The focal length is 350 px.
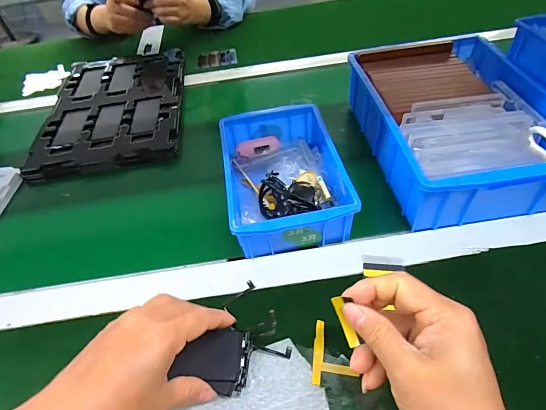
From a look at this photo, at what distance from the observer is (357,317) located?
0.24m

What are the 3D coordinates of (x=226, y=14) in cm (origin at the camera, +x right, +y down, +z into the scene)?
(-10.7, -44.0, 81.1)

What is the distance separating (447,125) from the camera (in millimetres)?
389

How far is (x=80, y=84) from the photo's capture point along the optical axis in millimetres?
674

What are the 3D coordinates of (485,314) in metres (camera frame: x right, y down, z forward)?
(0.195, 0.101, 0.323)

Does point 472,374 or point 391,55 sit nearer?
point 472,374

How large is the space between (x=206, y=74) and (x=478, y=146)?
514 mm

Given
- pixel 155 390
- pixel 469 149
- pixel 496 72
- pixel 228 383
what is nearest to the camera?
pixel 155 390

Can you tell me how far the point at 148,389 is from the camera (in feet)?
0.76

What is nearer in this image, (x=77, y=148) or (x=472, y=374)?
(x=472, y=374)

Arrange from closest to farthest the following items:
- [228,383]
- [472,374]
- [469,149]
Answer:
[472,374] → [228,383] → [469,149]

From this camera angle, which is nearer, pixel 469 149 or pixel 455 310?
pixel 455 310

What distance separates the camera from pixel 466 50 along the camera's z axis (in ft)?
1.74

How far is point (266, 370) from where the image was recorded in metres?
0.31

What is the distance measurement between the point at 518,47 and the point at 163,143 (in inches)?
19.66

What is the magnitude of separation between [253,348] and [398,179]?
248 mm

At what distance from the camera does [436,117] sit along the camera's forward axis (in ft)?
1.31

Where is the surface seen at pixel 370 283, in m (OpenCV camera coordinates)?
(0.065, 0.052, 0.233)

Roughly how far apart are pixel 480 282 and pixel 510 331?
2.10 inches

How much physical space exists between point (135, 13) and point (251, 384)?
2.352ft

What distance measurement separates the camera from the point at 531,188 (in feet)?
1.19

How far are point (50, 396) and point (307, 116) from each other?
0.40 meters

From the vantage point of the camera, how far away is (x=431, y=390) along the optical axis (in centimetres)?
19.0
